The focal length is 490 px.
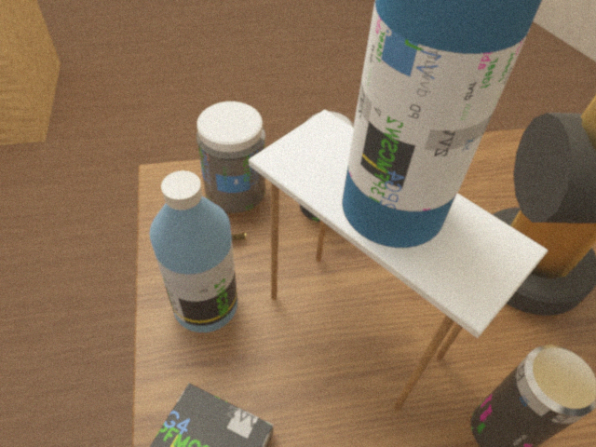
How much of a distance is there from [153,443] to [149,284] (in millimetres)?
179

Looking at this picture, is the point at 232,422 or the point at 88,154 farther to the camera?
the point at 88,154

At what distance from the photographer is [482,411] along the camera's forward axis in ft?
1.431

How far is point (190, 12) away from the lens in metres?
2.621

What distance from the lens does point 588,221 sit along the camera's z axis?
17.37 inches

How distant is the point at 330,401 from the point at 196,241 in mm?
205

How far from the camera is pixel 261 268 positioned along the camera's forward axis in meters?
0.565

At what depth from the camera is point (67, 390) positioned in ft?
4.456

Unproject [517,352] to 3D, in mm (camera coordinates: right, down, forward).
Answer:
(227, 133, 514)

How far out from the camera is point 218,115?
0.548m

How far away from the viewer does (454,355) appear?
0.509m

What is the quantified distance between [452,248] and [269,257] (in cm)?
27.1

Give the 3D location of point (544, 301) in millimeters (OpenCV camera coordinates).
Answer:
(256, 81, 517)

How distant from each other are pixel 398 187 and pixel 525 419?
0.716ft

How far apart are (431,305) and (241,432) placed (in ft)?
0.802

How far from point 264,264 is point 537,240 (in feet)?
0.951

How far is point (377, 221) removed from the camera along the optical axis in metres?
0.326

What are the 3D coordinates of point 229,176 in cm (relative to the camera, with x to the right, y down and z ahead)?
(-7.7, -5.3, 55.6)

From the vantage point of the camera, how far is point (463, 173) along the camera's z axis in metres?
0.300
